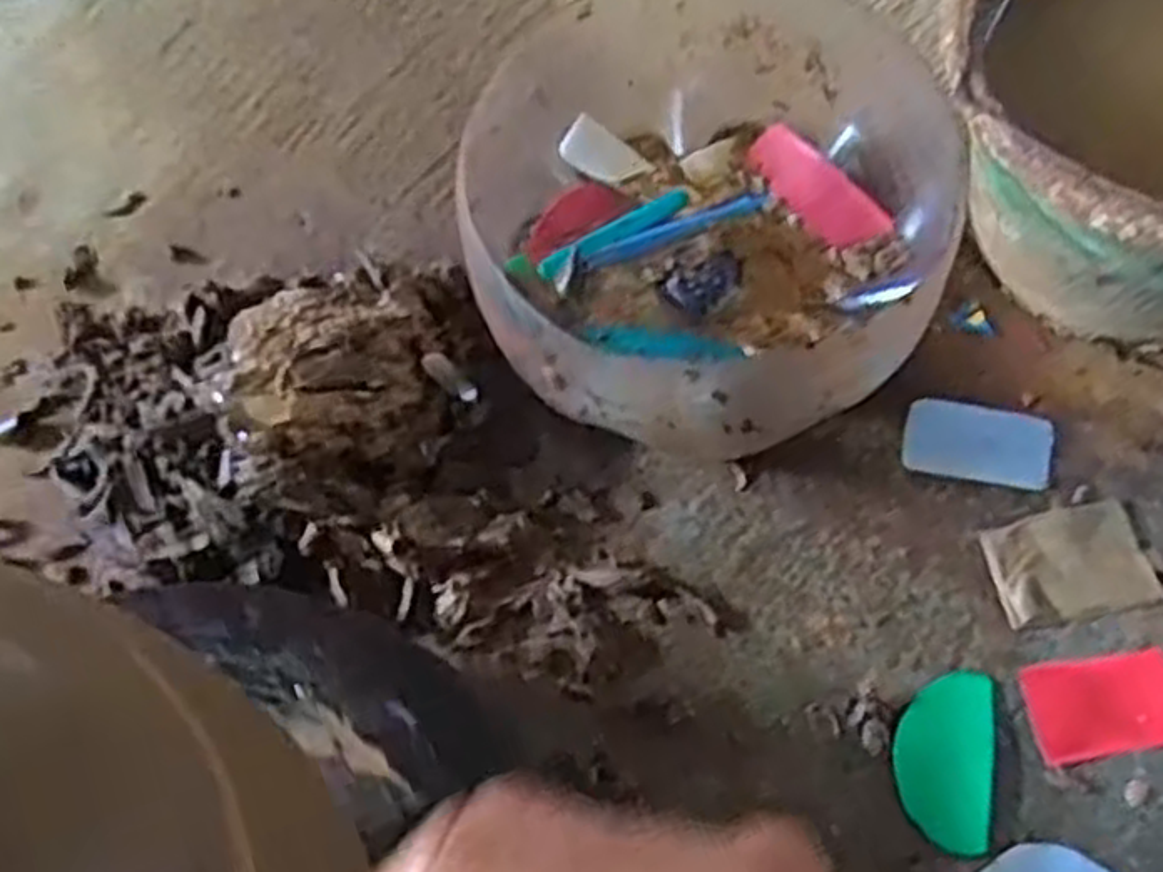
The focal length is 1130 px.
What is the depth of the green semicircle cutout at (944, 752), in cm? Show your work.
Endpoints: (960, 669), (960, 858)
Physical span ≈ 9.2 cm
Span in pixels = 858 - 669 = 189 px
Distance from the camera = focal length · physical span / span in pixels = 1130 · 9.2 / 189 = 55.0 cm
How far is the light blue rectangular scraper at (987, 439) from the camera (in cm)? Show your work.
Endpoints: (902, 432), (1053, 456)
Physical span ≈ 8.2 cm
Span in pixels = √((1053 - 902)² + (456 - 432)²) = 153 px
Distance from the camera = focal length · physical span / span in pixels = 1130 · 8.2 / 153 = 60.6 cm
